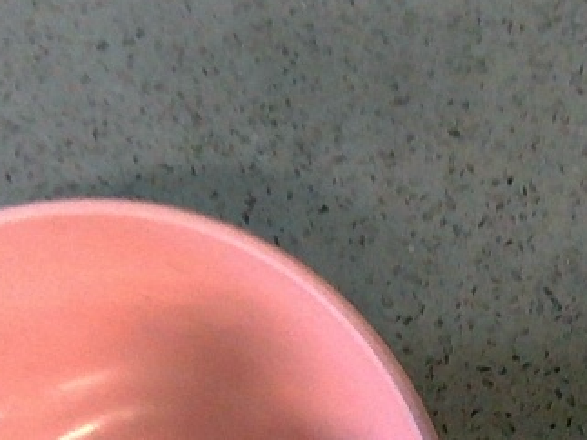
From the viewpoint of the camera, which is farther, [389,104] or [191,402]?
[389,104]

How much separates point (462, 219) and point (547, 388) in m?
0.05

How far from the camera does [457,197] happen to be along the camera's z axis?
0.18 metres

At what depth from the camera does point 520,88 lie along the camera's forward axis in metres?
0.19

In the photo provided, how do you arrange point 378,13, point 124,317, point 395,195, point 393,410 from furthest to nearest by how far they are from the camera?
point 378,13 > point 395,195 > point 124,317 > point 393,410

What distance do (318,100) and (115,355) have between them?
8.3cm

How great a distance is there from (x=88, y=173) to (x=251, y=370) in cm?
7.7

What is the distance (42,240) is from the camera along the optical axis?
133mm

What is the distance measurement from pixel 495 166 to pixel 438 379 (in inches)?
2.19

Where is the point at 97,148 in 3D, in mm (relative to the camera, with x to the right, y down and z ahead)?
(-52, -19, 204)

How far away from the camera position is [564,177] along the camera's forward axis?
0.17 metres

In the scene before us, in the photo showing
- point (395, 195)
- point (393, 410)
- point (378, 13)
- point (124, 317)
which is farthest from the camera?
point (378, 13)

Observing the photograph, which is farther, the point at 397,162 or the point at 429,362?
the point at 397,162

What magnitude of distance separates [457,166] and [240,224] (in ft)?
0.18

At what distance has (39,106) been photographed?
213 mm

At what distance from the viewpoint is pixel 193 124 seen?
201 mm

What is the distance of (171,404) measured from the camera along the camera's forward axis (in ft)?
0.55

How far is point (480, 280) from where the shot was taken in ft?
0.55

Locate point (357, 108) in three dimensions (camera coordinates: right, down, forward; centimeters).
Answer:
(1.7, -2.9, 19.3)

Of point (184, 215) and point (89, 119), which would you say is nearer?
point (184, 215)

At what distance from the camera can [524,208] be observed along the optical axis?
17.4 cm

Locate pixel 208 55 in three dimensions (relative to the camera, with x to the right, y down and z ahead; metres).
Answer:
(-0.023, -0.044, 0.208)

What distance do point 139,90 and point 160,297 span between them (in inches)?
3.15
